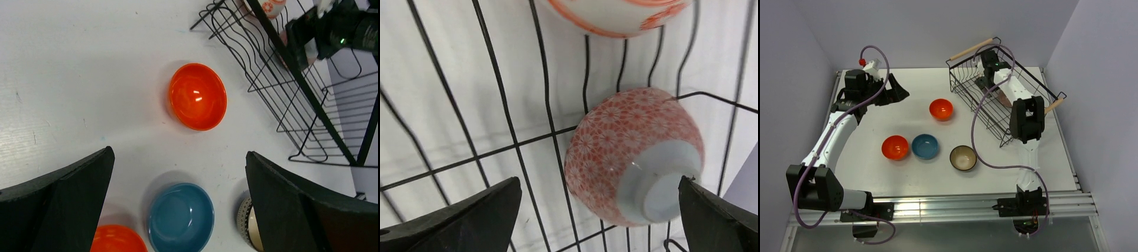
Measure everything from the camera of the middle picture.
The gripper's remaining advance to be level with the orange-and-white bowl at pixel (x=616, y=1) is 1.8 inches.
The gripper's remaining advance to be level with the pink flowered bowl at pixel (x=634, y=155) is 1.0 inches.
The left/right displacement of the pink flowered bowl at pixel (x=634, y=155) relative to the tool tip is 0.8 inches to the right.
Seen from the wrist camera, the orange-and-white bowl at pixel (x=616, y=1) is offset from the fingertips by 0.3 inches to the right.
